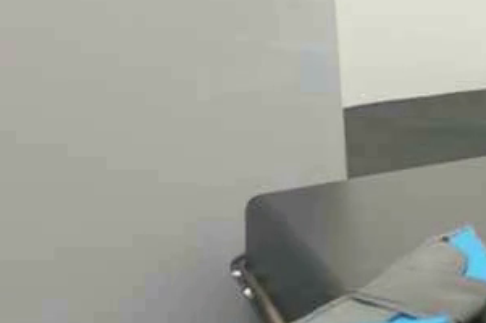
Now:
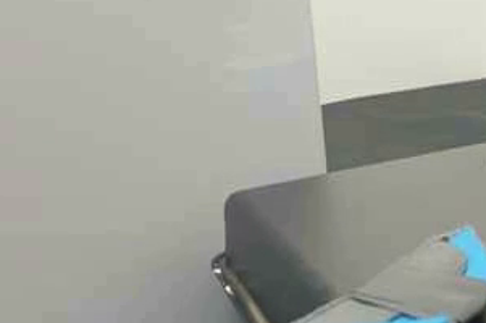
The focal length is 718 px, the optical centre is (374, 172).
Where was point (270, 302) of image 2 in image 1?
[289, 306]
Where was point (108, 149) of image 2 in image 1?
[133, 149]
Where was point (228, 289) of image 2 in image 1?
[247, 292]
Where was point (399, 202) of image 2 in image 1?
[420, 211]
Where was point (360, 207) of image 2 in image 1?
[382, 215]
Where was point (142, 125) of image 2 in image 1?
[167, 125]
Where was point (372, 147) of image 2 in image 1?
[389, 153]
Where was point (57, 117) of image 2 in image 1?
[84, 115]
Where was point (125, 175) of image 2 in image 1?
[148, 175]
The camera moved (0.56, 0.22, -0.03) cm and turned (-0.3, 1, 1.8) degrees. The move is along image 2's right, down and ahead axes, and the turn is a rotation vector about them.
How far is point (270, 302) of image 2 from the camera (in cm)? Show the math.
In image 1: (289, 306)
Lens distortion: small
With the camera's turn undone = (289, 306) rotated by (0.3, -1, -1.8) degrees = (281, 305)
Shift in x = 281 - 270 = 11 px
Pixels from centre = 281 - 374 = -93 px
Depth = (focal length · move right - pixels from centre · move ahead) / shift = (718 · 0.56 - (-93) · (-0.03)) / 11 = (402.08 - 2.79) / 11 = 399.29 / 11 = 36.3 cm
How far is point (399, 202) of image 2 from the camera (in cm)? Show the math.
In image 1: (420, 211)
Lens distortion: small
With the camera's turn undone = (420, 211) rotated by (0.3, -1, -1.8) degrees = (409, 206)
Shift in x = 409 - 399 = 10 px
Pixels from centre = 409 - 374 = 35 px
Depth = (focal length · move right - pixels from centre · move ahead) / shift = (718 · 0.56 - 35 · (-0.03)) / 10 = (402.08 - (-1.05)) / 10 = 403.13 / 10 = 40.3 cm
